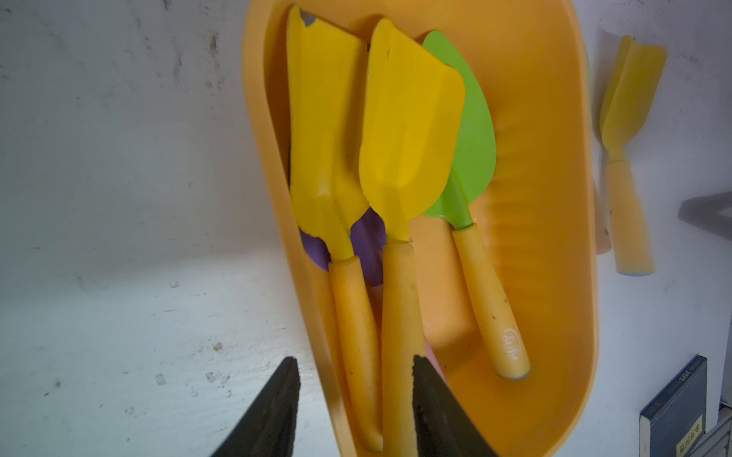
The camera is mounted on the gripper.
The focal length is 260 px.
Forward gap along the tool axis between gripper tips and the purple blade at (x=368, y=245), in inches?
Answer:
Looking down the gripper's axis, the fingertips are behind the purple blade at (x=368, y=245) by 2.4 in.
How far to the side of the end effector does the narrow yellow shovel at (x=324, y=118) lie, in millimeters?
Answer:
Lining my fingers up with the narrow yellow shovel at (x=324, y=118) takes a sideways move of 17 mm to the left.
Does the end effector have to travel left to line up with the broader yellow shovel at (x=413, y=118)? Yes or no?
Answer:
no
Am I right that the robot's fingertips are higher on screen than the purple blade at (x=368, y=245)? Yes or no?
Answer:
No.
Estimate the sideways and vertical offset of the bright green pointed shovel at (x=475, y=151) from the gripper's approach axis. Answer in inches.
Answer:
The in-plane displacement from the gripper axis to the bright green pointed shovel at (x=475, y=151) amounts to 3.0 in to the right and 2.1 in up.
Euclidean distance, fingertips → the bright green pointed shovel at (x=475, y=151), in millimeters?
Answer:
The bright green pointed shovel at (x=475, y=151) is located 142 mm from the end effector's fingertips.
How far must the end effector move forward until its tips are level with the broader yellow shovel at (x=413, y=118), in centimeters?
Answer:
Measured along the approach axis, the fingertips are short of the broader yellow shovel at (x=413, y=118) by 8.2 cm.
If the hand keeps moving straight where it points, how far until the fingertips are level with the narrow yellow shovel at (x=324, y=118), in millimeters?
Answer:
In the gripper's forward direction, the gap from the tips to the narrow yellow shovel at (x=324, y=118) measures 63 mm.
